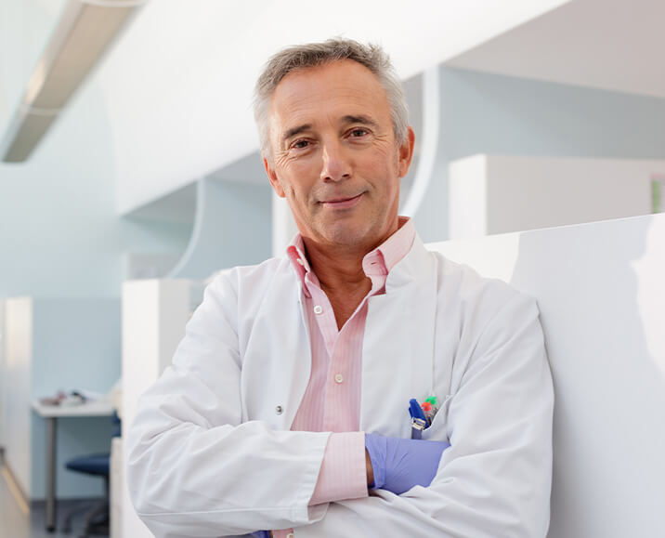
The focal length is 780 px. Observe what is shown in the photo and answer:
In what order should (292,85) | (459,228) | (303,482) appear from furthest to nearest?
(459,228) → (292,85) → (303,482)

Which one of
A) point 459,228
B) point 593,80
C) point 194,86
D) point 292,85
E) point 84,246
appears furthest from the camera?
point 84,246

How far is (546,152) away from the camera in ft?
9.05

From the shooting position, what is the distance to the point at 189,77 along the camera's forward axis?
202 inches

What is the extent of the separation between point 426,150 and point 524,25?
57cm

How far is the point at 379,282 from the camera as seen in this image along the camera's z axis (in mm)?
1278

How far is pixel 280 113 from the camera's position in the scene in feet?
4.28

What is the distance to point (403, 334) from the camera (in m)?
1.20

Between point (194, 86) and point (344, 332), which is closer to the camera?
point (344, 332)

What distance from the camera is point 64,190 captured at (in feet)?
24.5

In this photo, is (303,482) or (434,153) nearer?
(303,482)

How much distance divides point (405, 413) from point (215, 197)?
4.12 m

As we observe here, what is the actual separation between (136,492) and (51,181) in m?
6.80

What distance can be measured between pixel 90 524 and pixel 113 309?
65.7 inches

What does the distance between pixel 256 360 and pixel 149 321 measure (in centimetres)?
138

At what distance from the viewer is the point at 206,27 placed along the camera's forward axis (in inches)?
182

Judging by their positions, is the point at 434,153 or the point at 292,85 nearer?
the point at 292,85

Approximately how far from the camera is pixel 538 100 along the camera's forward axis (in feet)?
8.93

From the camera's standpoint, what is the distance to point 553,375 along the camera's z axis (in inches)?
44.6

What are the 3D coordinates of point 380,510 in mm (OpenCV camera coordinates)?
(64, 322, 1043)

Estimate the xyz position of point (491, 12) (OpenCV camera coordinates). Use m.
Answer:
(0.46, -0.74, 2.24)

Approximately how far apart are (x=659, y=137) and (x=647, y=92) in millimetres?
177

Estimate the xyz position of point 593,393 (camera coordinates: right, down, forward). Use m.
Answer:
(0.35, 0.17, 1.05)
